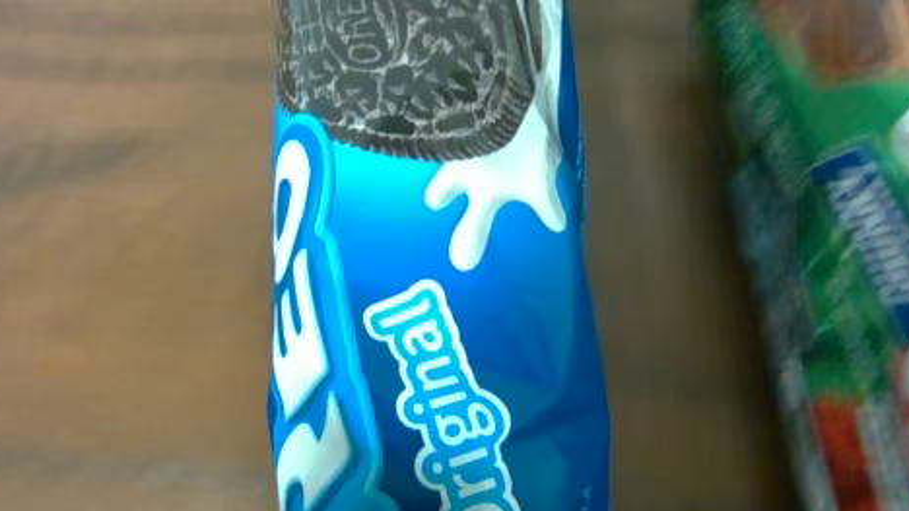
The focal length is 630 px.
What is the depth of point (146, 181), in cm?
11.7
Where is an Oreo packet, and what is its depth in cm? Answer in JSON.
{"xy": [439, 414], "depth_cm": 6.9}
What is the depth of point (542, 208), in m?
0.073
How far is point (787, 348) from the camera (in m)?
0.094
